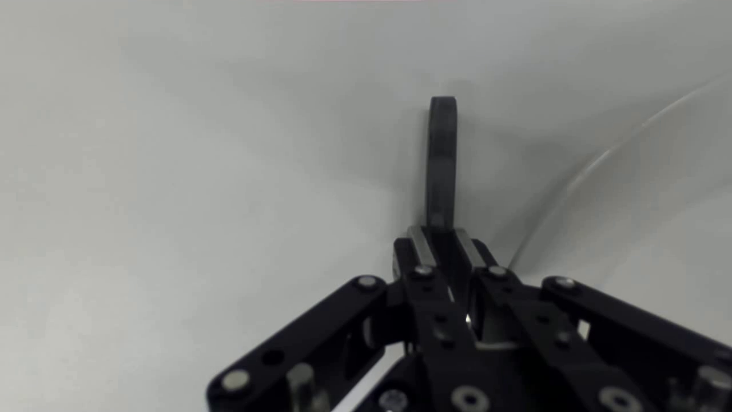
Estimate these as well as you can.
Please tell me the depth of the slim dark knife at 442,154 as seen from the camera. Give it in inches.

I'd estimate 6.1 inches.

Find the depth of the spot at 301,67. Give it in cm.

Its depth is about 15.7 centimetres.

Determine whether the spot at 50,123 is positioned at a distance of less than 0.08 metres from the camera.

no

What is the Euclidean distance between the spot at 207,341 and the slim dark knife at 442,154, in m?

My estimate is 0.138 metres.

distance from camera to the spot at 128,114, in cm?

The depth is 16.3 centimetres.

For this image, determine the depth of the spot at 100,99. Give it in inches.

6.4 inches.

